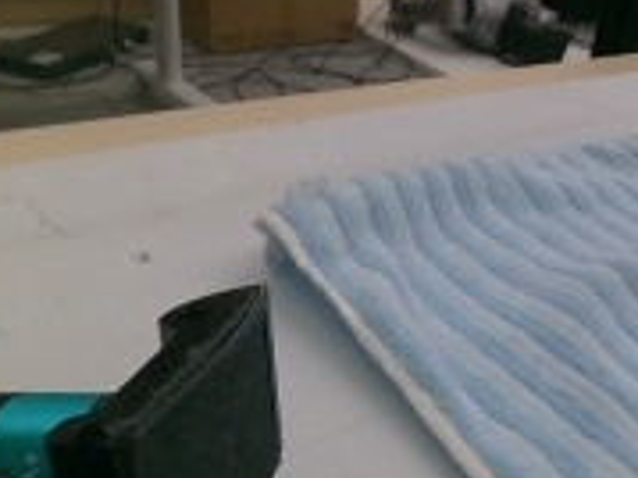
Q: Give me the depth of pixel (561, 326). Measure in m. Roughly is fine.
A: The camera is 0.28 m from pixel (561, 326).
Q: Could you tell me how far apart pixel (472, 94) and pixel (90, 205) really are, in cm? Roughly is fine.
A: It's about 25 cm.
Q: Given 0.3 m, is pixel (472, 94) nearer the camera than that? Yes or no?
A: no
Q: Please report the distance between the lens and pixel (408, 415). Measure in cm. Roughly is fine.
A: Approximately 24 cm.
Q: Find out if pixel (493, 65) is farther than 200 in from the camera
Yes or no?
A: no
